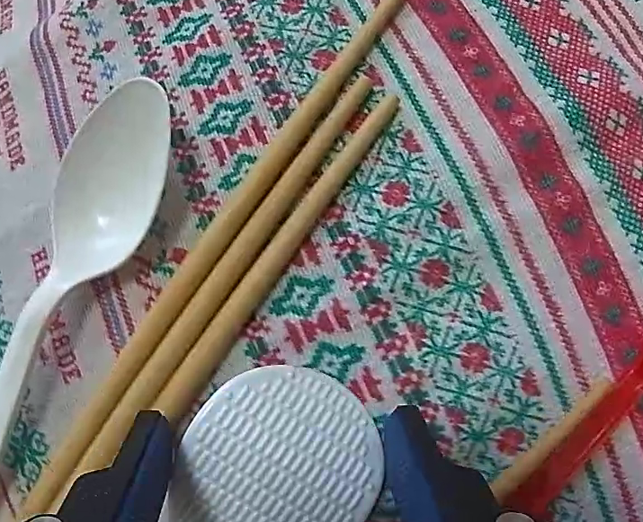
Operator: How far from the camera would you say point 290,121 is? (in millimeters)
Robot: 140 mm.
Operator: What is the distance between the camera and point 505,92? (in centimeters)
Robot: Roughly 13.7 cm from the viewpoint.
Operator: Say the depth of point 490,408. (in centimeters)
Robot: About 12.2 cm from the camera.
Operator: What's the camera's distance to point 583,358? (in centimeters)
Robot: That's 12.2 cm.
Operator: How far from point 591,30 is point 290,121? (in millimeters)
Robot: ~91 mm
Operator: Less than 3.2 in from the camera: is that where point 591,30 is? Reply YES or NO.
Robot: NO
